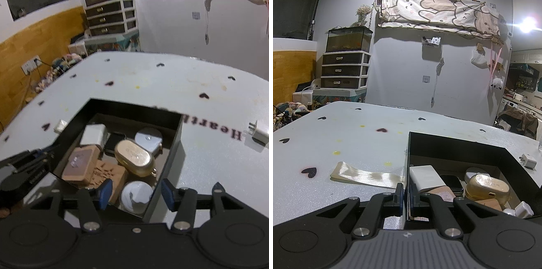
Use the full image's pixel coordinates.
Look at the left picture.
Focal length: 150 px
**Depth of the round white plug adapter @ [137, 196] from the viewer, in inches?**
Close to 7.4in.

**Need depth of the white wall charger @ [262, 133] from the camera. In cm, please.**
I'd estimate 23.4cm.

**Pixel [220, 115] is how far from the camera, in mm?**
Around 312mm.

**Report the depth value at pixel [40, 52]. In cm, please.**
It's 91.1cm away.

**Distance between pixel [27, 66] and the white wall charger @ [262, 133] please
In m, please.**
1.323m

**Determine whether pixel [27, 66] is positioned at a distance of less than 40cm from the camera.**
nope

